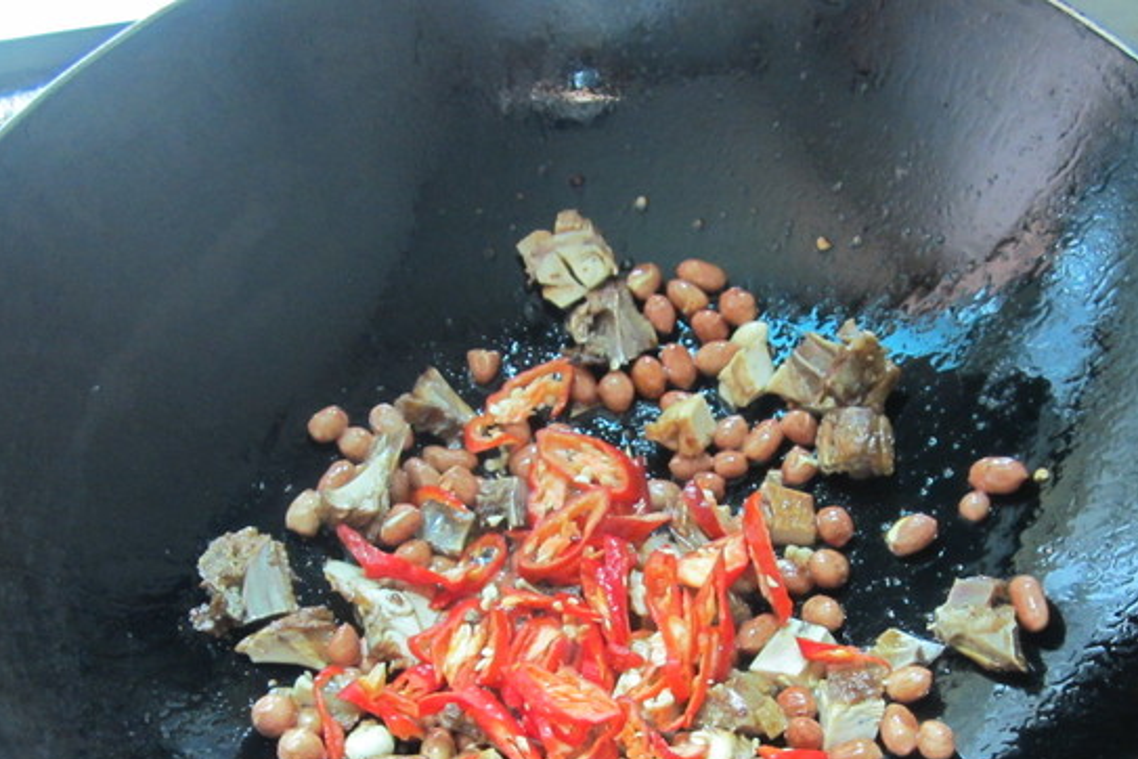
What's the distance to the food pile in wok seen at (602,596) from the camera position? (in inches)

19.4 inches

